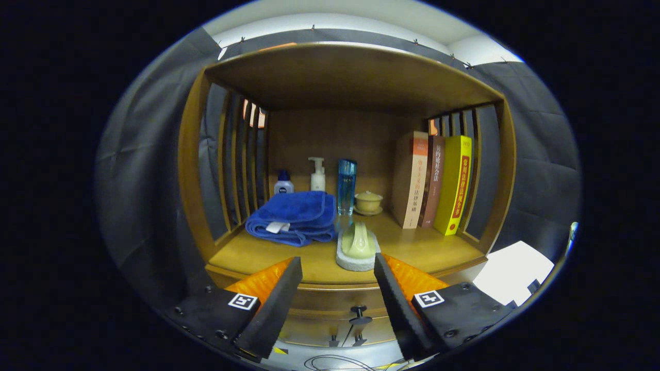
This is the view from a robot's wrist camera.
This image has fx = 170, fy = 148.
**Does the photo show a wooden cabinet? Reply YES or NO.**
YES

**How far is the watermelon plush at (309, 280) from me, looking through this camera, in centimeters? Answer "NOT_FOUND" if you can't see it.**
NOT_FOUND

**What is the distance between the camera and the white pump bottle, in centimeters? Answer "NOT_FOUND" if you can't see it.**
~49.8 centimetres

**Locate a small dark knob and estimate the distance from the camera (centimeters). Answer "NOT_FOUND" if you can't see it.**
(359, 310), 19.9 centimetres

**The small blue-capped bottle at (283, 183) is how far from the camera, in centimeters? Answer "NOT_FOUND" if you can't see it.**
~49.1 centimetres

